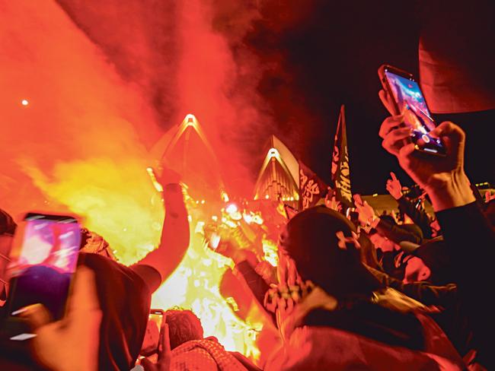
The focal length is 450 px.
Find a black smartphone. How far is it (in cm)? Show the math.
Pixel: (43, 263)
Endpoints: (20, 339), (54, 216)
Apparent size = √((54 - 20)² + (339 - 216)²) = 128 px
True size ≈ 15.0 cm
Depth = focal length × true size / apparent size = 450 × 15.0 / 128 = 52.7 cm
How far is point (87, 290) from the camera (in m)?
0.575
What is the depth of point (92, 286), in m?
0.582
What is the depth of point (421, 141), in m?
0.578
